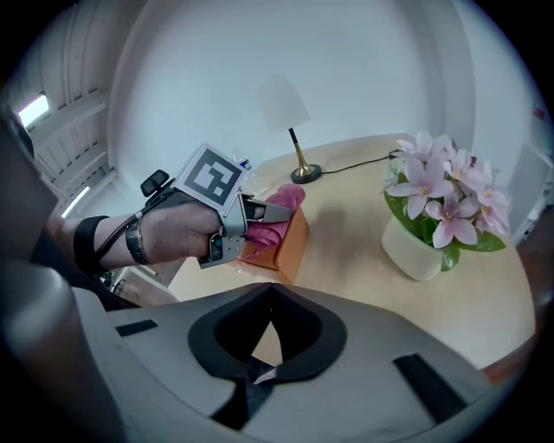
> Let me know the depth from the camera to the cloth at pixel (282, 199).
Maybe 25.1 cm.
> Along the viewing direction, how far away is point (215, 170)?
It's 14.0 cm away.
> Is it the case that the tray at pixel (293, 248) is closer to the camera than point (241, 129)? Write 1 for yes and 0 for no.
1
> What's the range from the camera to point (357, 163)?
Roughly 44.9 cm.
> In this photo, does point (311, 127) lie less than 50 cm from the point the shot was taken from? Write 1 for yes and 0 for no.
0
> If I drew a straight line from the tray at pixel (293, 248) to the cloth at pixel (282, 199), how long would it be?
The distance is about 9.8 cm.
